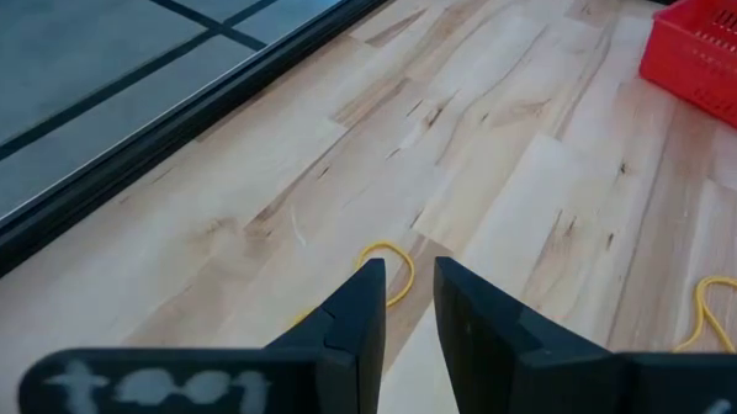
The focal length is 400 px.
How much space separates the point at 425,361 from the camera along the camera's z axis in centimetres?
22.2

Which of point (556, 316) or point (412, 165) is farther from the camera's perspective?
point (412, 165)

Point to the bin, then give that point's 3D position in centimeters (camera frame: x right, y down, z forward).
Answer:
(710, 48), at (29.2, -13.5, 33.0)

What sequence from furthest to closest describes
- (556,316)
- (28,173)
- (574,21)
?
(28,173), (574,21), (556,316)

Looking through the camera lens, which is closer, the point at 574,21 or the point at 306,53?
the point at 306,53

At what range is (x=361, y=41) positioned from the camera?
0.417 meters

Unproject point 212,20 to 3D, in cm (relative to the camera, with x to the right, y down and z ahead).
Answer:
(-79.8, -95.9, 205.3)

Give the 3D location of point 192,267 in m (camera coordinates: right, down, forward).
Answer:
(-0.111, 0.039, 0.255)

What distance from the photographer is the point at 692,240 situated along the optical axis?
273 mm

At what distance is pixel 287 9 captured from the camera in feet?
7.020

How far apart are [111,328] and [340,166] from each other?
18.0 centimetres

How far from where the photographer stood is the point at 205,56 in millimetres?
1851

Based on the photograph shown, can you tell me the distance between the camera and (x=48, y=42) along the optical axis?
1.896m

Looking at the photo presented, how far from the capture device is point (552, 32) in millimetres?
438

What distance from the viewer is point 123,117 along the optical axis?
5.195ft

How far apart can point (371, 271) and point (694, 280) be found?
0.880 ft

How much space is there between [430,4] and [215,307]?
41.2cm

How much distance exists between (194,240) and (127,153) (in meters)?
0.091
